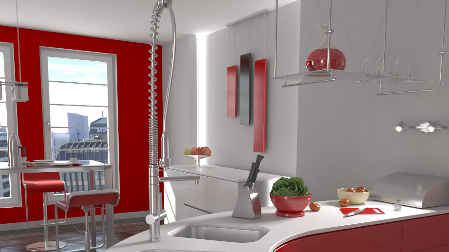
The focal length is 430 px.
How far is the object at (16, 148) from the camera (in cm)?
390.0
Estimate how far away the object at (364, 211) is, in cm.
247.0
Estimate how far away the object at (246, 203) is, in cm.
226.2
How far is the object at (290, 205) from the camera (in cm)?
234.4
